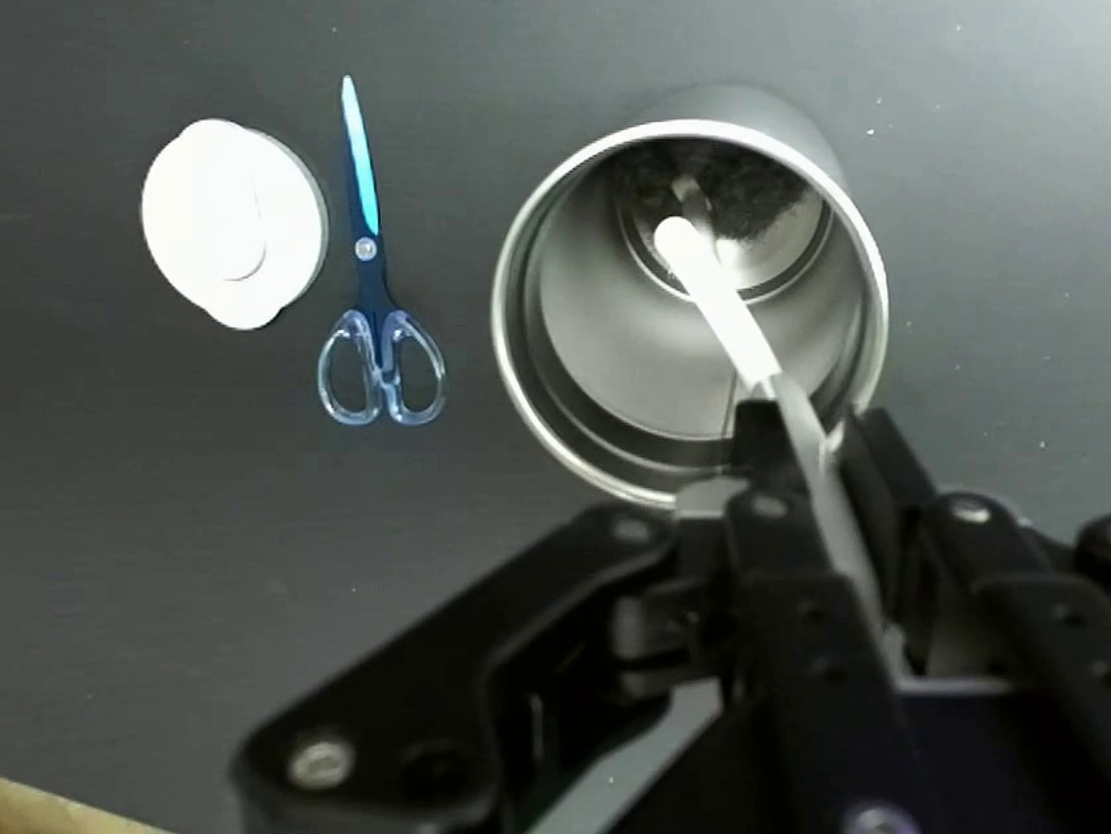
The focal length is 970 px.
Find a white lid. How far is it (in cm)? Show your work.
Pixel: (232, 202)
Endpoints: (163, 150), (304, 291)
Apparent span = √((304 - 163)² + (291 - 150)²) = 199 px
Real span ≈ 8.8 cm
Distance = focal length × real span / apparent span = 970 × 8.8 / 199 = 42.9 cm
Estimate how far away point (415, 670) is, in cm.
9.4
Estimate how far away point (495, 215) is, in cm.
44.0
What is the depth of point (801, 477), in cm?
13.9
